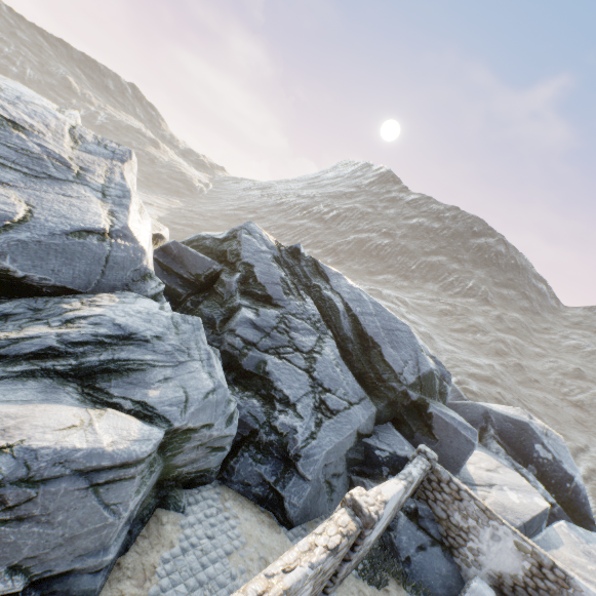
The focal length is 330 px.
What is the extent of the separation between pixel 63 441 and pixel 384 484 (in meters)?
7.02

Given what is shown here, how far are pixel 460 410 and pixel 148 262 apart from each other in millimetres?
18716

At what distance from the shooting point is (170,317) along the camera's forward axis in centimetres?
1002

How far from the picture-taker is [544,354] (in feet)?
198

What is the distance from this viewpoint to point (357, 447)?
481 inches

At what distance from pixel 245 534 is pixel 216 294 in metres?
9.11

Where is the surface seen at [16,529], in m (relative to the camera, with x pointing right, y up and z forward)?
(-4.22, -3.49, 4.94)

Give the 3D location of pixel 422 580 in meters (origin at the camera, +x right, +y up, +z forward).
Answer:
(3.81, -8.66, 9.90)

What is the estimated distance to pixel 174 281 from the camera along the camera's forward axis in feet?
49.4

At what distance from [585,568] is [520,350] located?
55.2 m

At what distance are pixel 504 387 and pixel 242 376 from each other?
1615 inches

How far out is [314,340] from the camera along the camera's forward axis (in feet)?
43.2

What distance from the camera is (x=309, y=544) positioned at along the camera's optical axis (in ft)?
17.1

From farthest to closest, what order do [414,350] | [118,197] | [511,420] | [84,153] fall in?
[511,420] → [414,350] → [84,153] → [118,197]

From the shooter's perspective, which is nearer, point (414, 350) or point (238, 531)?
point (238, 531)

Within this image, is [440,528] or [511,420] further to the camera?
[511,420]

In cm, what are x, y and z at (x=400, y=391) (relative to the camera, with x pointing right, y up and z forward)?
(429, -391, 1359)

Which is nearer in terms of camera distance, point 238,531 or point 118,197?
point 238,531

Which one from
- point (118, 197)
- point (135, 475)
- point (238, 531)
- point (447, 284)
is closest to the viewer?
point (135, 475)

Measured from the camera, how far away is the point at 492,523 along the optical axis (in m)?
10.2

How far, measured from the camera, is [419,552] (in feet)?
33.7

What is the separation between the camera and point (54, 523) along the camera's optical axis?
5.23 m

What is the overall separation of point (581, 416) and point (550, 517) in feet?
133
